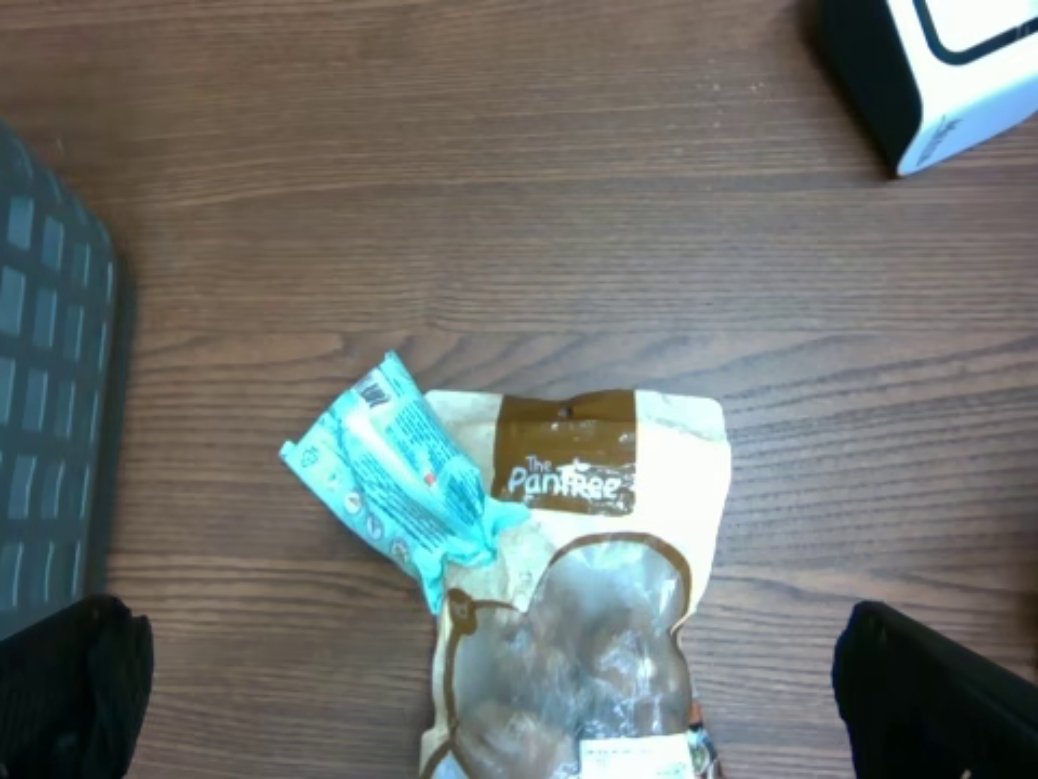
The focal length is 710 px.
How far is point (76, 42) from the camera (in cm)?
44.4
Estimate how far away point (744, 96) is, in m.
0.395
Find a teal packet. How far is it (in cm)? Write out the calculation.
Pixel: (377, 461)
Endpoints: (356, 533), (453, 444)
Apparent size = sqrt((453 - 356)**2 + (533 - 444)**2) = 132 px
Actual size ~ 6.4 cm
Depth = focal length * actual size / apparent size = 710 * 6.4 / 132 = 34.4 cm
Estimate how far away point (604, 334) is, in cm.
37.6
